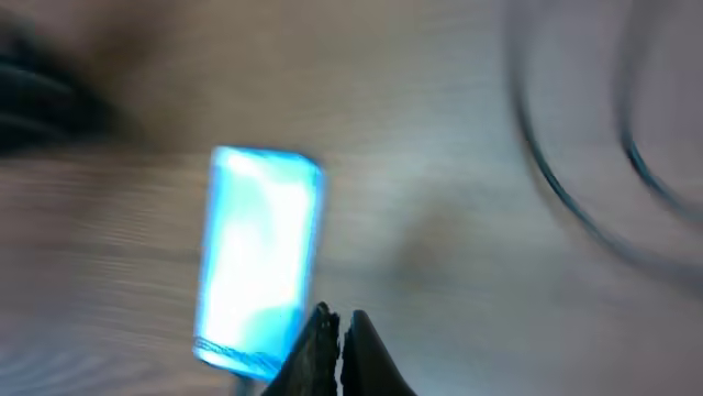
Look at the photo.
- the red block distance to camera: not in this picture
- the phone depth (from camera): 24.2 cm
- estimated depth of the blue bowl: blue bowl not visible
